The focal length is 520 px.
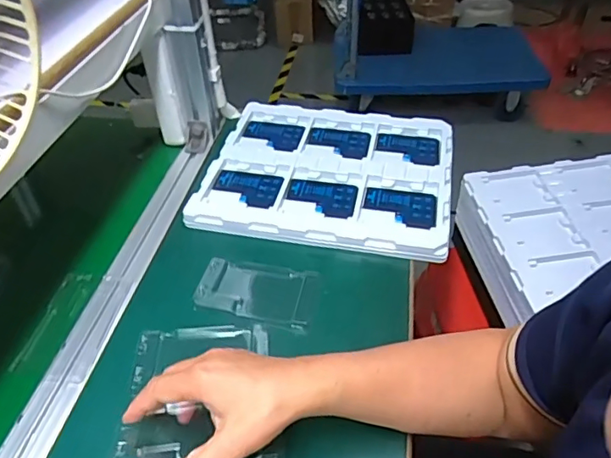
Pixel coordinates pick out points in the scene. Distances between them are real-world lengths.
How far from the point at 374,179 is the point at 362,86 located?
137.3cm

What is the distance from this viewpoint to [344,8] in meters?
2.52

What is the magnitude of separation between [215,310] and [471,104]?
5.715 feet

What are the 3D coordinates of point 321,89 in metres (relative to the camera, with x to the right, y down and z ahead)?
(0.074, -0.637, 2.383)

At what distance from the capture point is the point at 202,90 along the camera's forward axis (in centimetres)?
75.0

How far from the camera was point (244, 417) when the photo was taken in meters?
0.38

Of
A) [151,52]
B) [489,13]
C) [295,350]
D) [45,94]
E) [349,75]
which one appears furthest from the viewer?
[489,13]

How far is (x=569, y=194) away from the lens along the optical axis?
824mm

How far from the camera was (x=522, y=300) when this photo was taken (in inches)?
27.83

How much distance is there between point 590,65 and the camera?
6.665ft

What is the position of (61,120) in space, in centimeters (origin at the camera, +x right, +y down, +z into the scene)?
(-22.5, -10.0, 48.7)

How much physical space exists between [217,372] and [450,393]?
19.1 cm

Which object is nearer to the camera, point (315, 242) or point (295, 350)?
point (295, 350)

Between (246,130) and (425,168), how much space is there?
274mm

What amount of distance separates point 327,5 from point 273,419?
2519 millimetres

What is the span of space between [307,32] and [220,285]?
7.988 ft

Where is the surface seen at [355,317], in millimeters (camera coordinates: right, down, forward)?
(53, 93, 548)

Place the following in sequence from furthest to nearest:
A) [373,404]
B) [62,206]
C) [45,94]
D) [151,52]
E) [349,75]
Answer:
[349,75] > [62,206] > [151,52] > [45,94] > [373,404]

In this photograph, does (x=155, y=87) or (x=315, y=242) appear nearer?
(x=315, y=242)

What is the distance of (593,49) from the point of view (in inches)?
81.57

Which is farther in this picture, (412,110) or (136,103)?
(412,110)

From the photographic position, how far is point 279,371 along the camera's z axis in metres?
0.40

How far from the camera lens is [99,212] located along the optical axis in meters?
0.97
